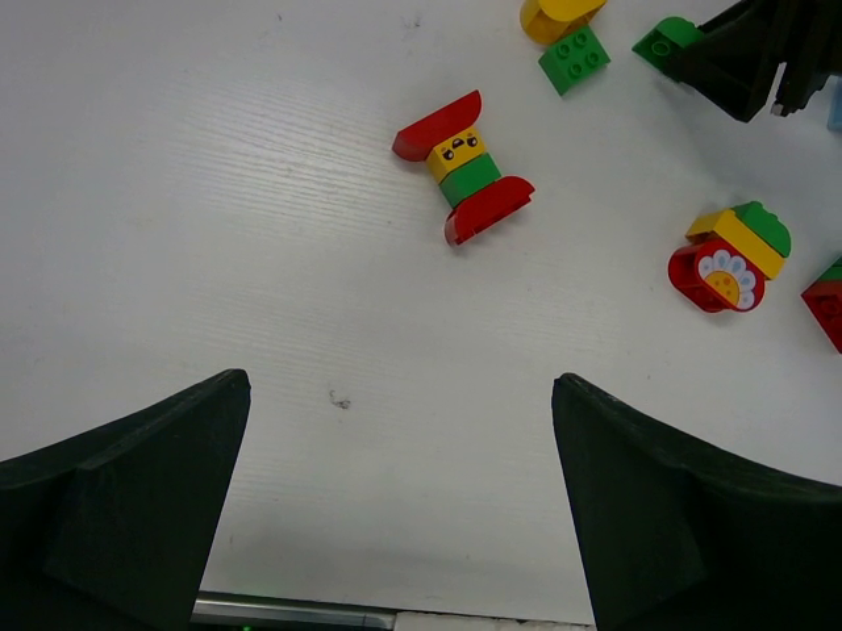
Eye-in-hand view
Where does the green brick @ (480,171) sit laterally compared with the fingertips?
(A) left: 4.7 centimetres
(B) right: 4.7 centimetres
B

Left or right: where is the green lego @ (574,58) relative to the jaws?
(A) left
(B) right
B

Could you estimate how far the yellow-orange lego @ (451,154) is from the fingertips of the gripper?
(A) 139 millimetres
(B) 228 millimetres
B

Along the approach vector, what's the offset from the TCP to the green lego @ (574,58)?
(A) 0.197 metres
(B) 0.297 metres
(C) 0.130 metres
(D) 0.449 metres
B

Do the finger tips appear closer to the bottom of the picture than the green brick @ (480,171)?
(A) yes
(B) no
A

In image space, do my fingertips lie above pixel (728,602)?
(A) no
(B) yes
B

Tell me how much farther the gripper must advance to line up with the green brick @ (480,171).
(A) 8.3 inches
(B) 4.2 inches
A

